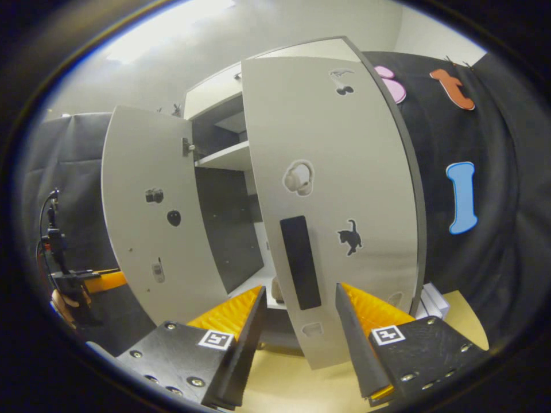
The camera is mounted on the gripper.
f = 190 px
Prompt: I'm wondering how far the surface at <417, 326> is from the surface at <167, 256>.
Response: 422 mm

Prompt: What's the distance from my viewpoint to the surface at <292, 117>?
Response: 273 mm

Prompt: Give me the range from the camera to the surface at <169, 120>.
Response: 380 mm

